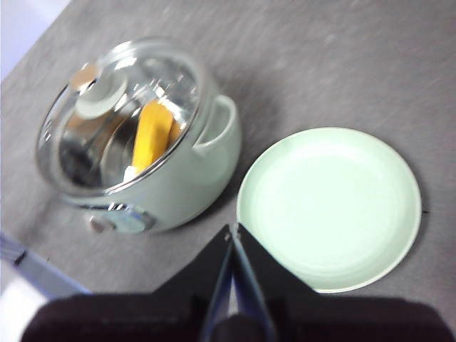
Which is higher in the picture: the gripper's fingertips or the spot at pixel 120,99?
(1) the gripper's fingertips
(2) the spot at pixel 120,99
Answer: 2
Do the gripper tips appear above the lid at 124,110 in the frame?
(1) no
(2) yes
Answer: 1
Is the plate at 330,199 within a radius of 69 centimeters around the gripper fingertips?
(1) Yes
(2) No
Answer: 1
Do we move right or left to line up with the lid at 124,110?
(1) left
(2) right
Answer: 1
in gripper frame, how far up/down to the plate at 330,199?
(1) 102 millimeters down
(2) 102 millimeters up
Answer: 1
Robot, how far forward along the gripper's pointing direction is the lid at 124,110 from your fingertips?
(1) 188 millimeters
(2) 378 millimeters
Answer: 2
